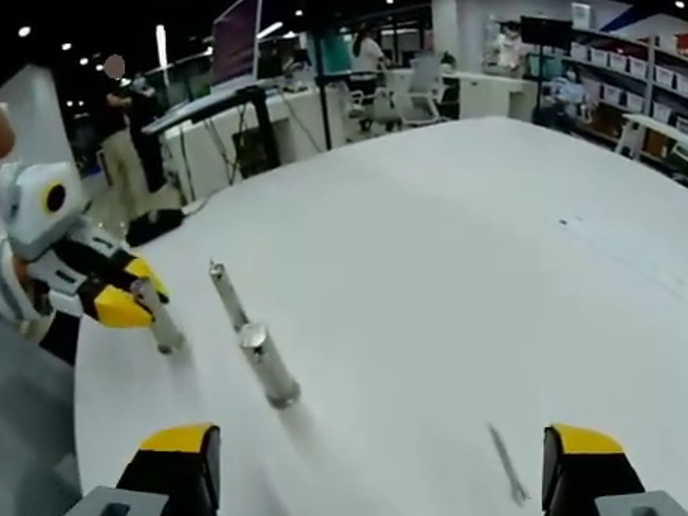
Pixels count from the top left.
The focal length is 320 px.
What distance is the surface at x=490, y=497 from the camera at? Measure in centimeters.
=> 12.6 centimetres.
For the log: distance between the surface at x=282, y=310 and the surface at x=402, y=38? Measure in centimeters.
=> 619.2 centimetres.
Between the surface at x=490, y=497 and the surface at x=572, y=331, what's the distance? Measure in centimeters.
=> 15.4 centimetres.
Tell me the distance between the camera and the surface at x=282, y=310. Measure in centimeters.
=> 27.9 centimetres.
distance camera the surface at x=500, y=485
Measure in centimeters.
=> 13.0 centimetres.
